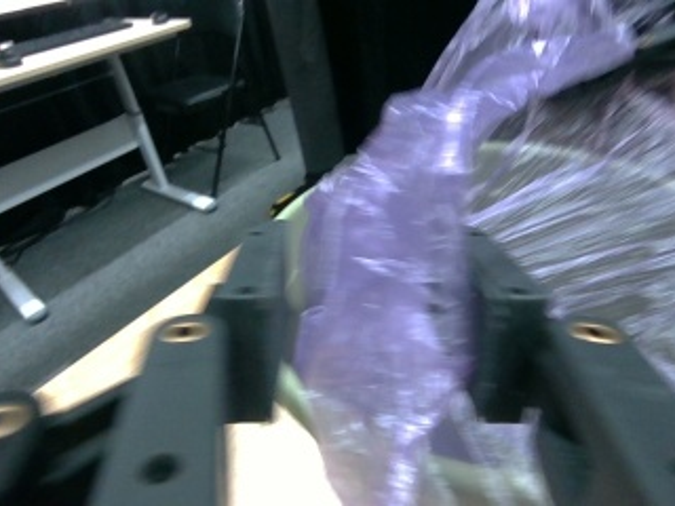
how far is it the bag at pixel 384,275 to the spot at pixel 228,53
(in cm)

233.6 cm

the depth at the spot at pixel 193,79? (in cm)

205.5 cm

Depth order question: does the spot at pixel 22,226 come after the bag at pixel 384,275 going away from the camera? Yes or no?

yes

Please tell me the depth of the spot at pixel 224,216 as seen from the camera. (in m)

1.883 m

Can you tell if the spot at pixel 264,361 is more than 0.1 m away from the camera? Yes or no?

no

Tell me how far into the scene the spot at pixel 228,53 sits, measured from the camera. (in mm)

2158 mm

